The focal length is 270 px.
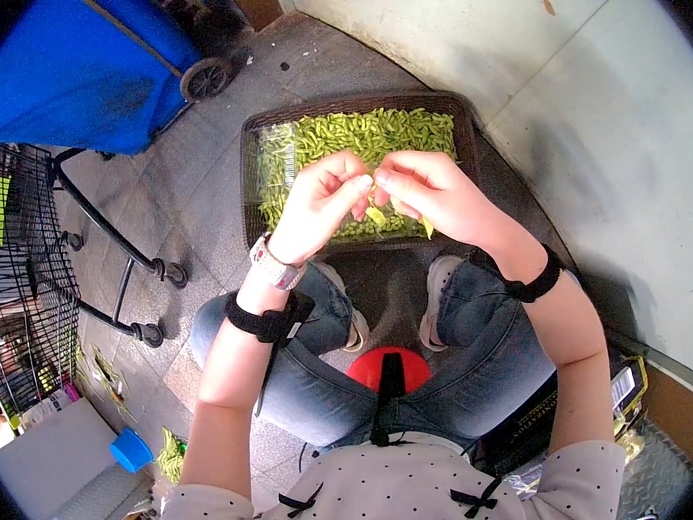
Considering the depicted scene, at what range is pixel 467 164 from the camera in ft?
2.227

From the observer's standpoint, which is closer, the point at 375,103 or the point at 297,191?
the point at 297,191

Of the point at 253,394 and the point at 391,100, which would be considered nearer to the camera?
the point at 253,394

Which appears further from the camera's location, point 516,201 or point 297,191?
point 516,201

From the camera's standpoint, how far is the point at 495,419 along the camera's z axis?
0.336 m

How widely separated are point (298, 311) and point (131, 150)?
47.89 inches

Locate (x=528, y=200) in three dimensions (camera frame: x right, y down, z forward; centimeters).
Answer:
(57.0, -19.0, 67.7)

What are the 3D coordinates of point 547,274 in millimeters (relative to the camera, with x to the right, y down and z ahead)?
(184, 13, 193)

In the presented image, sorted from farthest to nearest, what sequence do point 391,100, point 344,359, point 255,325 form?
point 344,359 → point 391,100 → point 255,325

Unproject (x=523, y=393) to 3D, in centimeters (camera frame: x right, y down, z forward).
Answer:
(27.3, 20.4, 30.5)

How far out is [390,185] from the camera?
187mm

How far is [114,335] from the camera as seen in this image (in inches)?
36.92

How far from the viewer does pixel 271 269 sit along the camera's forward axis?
9.18 inches

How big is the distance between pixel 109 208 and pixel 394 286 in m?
1.341

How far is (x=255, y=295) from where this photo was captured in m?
0.240

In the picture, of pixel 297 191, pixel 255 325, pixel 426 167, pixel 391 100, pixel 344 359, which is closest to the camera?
pixel 426 167

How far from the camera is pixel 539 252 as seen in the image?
0.189 m

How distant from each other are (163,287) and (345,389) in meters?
0.826

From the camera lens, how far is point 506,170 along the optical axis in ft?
2.234

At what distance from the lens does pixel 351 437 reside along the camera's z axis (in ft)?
1.314

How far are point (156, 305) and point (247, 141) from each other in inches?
29.53

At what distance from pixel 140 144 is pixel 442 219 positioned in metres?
1.266

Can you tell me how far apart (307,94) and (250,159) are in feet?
0.951
